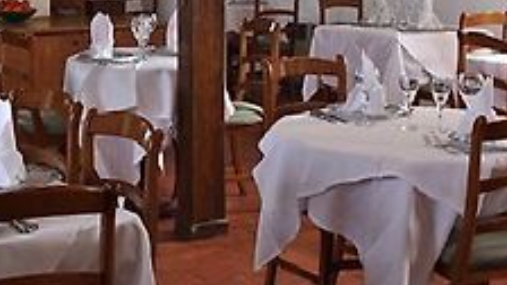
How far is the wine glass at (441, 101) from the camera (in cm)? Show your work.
Edges: (439, 77), (439, 120)
True size ≈ 16.2 cm
Apparent size = 120 - 77 = 43 px
Focal length ≈ 1240 px
Depth = focal length · true size / apparent size = 1240 · 16.2 / 43 = 467.2 cm
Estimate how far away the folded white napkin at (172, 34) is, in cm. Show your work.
Edges: (174, 8), (175, 54)
True size ≈ 23.9 cm
Apparent size = √((175 - 174)² + (54 - 8)²) = 46 px
Depth = focal length · true size / apparent size = 1240 · 23.9 / 46 = 644.3 cm
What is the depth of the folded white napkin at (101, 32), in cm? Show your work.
Edges: (101, 11), (101, 58)
True size ≈ 23.9 cm
Apparent size = 58 - 11 = 47 px
Depth = focal length · true size / apparent size = 1240 · 23.9 / 47 = 630.6 cm
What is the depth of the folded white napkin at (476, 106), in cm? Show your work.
Edges: (490, 77), (462, 138)
True size ≈ 22.6 cm
Apparent size = √((490 - 462)² + (138 - 77)²) = 67 px
Depth = focal length · true size / apparent size = 1240 · 22.6 / 67 = 418.3 cm
